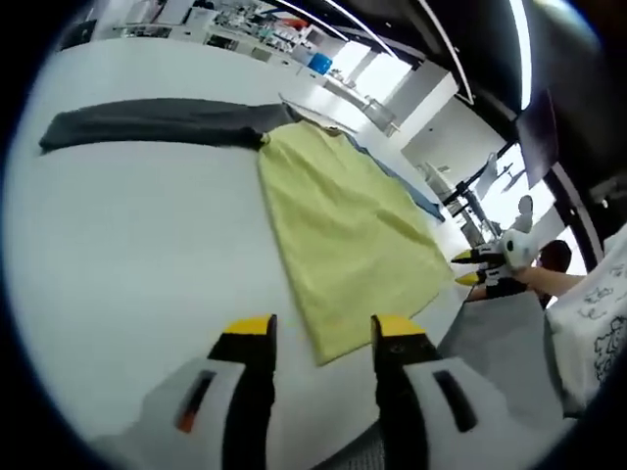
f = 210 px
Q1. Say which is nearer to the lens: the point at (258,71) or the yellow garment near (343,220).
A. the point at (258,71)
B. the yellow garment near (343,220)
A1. B

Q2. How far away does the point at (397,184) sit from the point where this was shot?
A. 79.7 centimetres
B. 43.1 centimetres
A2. B

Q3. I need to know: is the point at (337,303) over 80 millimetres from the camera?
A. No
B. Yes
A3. B

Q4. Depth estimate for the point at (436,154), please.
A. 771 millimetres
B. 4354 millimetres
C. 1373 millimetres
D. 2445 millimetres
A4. B

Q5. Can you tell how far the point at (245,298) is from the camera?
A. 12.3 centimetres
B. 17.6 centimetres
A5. A

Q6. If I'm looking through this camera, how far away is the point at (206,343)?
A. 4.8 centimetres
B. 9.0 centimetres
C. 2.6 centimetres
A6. B

